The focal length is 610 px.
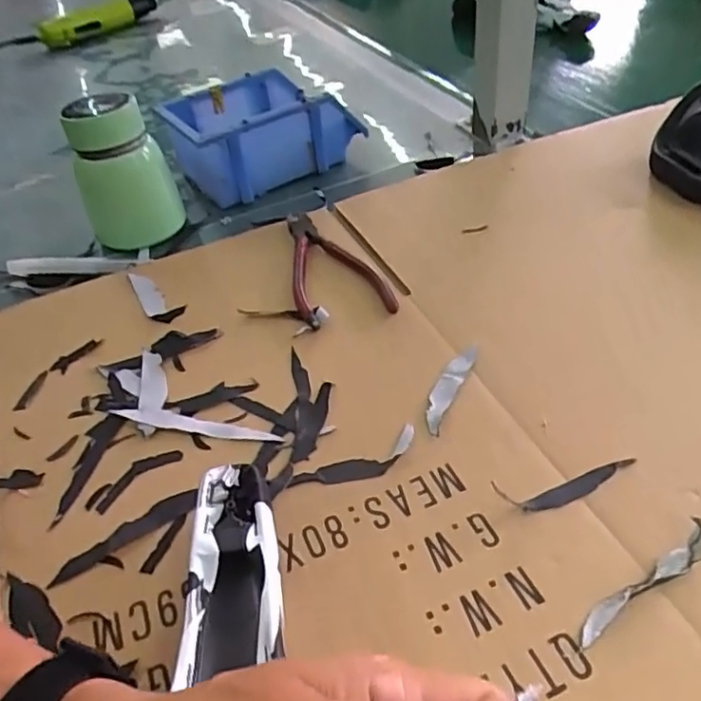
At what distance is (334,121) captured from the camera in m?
0.621

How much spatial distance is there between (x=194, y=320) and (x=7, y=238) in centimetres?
41.4

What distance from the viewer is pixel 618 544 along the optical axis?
302mm

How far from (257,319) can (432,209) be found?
0.825 ft

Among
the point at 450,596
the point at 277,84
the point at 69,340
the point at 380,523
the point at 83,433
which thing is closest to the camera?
the point at 450,596

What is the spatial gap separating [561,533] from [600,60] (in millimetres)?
2071

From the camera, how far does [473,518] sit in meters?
0.321

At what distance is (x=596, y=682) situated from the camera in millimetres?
260

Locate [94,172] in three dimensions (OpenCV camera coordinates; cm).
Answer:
(-22.0, -15.3, 52.9)

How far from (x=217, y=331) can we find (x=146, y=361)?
5.4 centimetres

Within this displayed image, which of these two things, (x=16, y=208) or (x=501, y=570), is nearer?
(x=501, y=570)

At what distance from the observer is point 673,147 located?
1.723ft

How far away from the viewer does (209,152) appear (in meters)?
0.567

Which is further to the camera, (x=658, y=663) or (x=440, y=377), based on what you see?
(x=440, y=377)

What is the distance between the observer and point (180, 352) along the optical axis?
1.421 feet

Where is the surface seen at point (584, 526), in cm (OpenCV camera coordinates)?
(12.0, 9.0, 31.4)

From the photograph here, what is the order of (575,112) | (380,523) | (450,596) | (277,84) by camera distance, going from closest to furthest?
(450,596) → (380,523) → (277,84) → (575,112)

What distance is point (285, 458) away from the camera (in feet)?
1.183

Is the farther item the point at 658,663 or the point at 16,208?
the point at 16,208

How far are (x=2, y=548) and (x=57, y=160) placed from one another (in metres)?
0.505

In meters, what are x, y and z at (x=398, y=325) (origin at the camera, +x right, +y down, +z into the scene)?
(0.034, -0.018, 0.434)

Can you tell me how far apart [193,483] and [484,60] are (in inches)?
18.53

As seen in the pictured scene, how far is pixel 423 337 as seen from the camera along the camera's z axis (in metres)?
0.421
